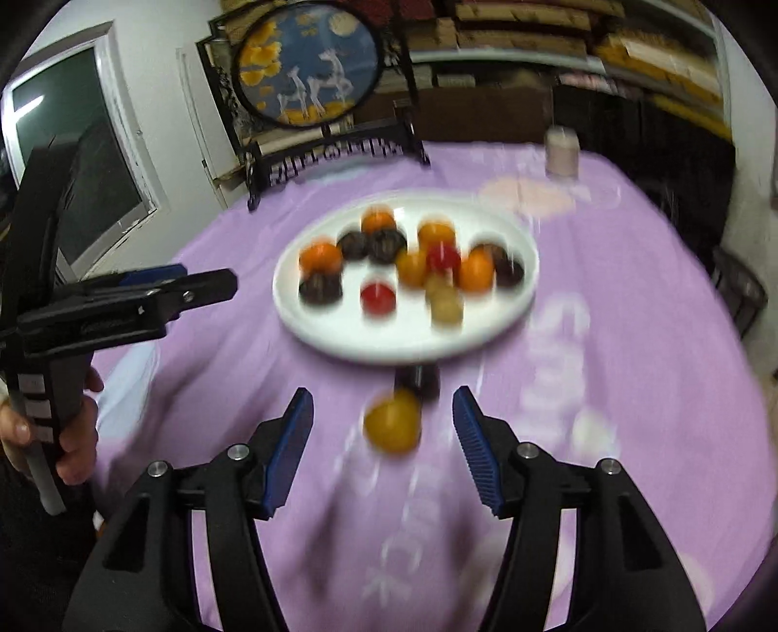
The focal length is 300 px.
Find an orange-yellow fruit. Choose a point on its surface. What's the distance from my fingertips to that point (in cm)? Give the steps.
Where the fingertips would meet: pixel (387, 399), depth ≈ 12.9 cm
Orange-yellow fruit: pixel (393, 423), depth ≈ 16.6 cm
Ahead = object depth - fingertip depth = 16.6 - 12.9 = 3.7 cm
Right of the fingertips ≈ 0.3 cm
Down from the fingertips ≈ 2.5 cm
Straight-line distance = √(ahead² + right² + down²) = √(3.7² + 0.3² + 2.5²) = 4.5 cm
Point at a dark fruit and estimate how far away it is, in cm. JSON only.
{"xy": [421, 379], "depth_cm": 18.9}
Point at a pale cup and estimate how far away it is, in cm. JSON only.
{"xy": [562, 151], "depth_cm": 39.5}
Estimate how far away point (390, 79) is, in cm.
99.4
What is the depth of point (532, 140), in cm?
95.0
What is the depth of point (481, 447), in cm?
8.2
